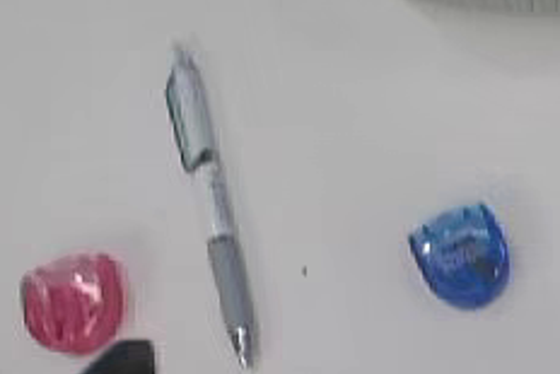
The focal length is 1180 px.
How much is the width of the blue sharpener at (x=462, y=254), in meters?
0.037
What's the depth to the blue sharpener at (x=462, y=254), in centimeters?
47.2
